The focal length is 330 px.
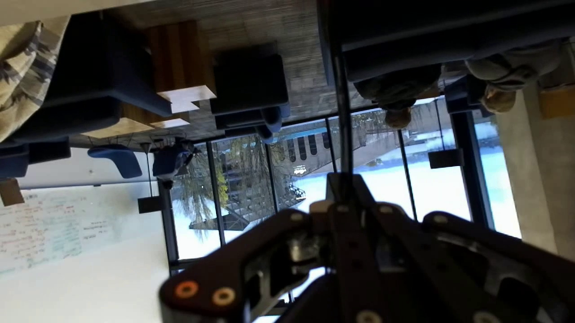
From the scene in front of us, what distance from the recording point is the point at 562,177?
3.97 meters

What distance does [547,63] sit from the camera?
1996 millimetres

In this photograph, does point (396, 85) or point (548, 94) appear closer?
point (396, 85)

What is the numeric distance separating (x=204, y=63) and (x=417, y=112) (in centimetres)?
498.6

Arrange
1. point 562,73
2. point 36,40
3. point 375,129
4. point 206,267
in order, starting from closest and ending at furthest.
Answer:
point 206,267
point 36,40
point 562,73
point 375,129

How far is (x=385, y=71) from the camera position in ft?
6.54

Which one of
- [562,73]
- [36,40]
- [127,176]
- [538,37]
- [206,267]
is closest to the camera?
[206,267]

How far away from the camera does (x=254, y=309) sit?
0.320ft

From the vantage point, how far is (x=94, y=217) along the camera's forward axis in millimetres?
5404

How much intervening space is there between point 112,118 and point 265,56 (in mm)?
1790

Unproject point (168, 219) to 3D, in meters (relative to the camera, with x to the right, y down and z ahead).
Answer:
(-2.571, 1.252, 7.089)

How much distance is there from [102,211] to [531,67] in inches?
237.63

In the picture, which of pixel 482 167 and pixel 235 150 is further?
pixel 235 150

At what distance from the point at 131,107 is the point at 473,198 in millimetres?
5508

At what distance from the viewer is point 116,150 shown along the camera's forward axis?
500.5 centimetres

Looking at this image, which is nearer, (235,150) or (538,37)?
(538,37)

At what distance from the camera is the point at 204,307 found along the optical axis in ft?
0.27

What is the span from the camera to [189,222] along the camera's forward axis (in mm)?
7095

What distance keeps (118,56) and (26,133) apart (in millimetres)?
774

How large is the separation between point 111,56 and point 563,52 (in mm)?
2839

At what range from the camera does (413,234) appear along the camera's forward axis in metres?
0.10

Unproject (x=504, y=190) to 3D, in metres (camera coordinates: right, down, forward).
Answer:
(3.443, 0.468, 5.236)

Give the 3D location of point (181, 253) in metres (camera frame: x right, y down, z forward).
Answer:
(-2.283, 1.988, 7.093)
